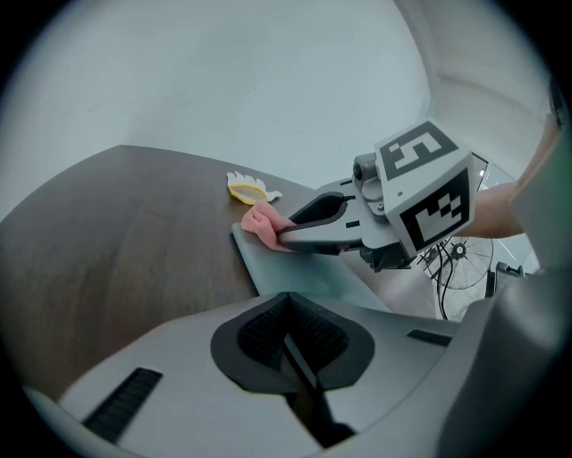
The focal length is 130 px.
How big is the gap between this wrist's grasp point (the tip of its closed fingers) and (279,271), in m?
0.043

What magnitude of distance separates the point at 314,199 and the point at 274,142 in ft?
1.754

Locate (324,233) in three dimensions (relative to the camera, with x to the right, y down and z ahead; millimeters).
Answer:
(37, 5, 134)

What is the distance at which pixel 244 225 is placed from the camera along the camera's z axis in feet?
0.538

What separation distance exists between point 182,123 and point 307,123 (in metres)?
0.546

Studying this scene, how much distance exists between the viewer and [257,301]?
0.089 m

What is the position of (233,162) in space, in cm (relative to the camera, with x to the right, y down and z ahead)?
(-23.5, -28.5, 52.6)

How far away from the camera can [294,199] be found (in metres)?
0.444

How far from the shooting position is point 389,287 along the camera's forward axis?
24.0 centimetres

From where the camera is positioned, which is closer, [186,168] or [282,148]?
[186,168]

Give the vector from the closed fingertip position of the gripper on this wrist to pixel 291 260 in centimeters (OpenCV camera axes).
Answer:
(-0.4, -1.3, 5.4)

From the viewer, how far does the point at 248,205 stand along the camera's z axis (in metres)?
0.270

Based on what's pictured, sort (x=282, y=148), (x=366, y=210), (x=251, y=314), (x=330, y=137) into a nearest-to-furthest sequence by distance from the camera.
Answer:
(x=251, y=314) < (x=366, y=210) < (x=282, y=148) < (x=330, y=137)

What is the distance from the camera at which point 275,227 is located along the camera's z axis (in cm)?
16.5

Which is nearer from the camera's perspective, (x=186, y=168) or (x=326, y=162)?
(x=186, y=168)

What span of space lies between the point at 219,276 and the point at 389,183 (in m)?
0.167

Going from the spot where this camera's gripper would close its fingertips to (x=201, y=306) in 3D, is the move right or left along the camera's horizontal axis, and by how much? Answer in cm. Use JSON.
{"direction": "left", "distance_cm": 8.1}

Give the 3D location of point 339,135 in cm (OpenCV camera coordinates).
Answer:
(30.1, -55.0, 68.0)

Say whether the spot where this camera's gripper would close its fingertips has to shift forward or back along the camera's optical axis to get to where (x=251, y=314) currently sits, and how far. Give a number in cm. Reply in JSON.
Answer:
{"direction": "back", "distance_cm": 4.0}

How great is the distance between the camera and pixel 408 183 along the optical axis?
0.218ft

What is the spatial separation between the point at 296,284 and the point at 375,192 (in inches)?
4.88

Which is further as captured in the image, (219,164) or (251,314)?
(219,164)

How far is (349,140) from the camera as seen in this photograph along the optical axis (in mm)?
739

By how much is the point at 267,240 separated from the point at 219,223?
0.285ft

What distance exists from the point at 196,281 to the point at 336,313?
12.0 centimetres

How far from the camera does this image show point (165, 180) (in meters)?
0.212

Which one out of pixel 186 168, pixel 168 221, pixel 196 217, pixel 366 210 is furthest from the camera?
pixel 186 168
